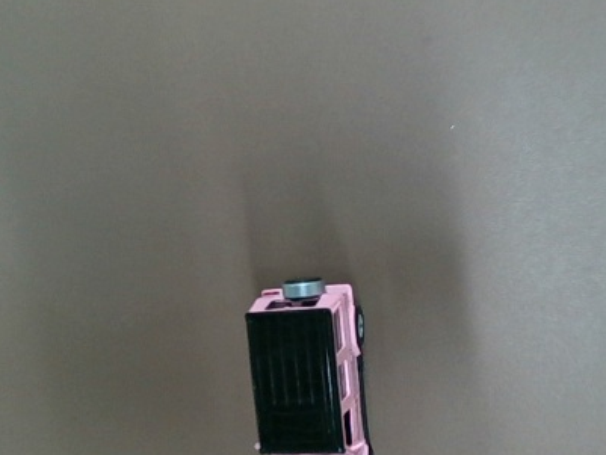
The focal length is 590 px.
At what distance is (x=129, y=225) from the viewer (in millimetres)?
350

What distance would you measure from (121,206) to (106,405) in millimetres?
123

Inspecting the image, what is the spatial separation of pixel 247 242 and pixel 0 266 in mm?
164

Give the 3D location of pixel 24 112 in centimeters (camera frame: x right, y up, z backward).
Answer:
(-16.7, 6.9, -36.3)

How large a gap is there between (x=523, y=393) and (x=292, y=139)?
0.183 metres

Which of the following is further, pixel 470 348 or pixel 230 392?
pixel 230 392

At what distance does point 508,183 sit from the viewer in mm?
294

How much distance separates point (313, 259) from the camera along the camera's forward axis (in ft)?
1.059

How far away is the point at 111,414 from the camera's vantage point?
0.359m

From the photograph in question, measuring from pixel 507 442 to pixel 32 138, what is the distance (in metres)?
0.325

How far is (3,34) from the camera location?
1.197 feet

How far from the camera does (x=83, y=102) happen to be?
0.353 m

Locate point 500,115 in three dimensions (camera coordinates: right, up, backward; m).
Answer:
(0.100, 0.056, -0.294)

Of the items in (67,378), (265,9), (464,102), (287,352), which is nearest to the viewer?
(287,352)

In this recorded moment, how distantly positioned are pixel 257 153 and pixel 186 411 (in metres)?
0.158

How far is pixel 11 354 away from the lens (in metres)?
0.375

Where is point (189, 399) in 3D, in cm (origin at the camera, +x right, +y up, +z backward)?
(-6.7, -10.2, -34.6)

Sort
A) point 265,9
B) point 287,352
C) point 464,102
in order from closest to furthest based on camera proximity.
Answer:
1. point 287,352
2. point 464,102
3. point 265,9

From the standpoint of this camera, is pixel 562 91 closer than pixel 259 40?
Yes

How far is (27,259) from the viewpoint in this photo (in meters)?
0.369

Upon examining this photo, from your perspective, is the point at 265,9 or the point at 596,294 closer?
the point at 596,294

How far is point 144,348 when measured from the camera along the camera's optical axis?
351 mm

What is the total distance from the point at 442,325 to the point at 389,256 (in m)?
0.046
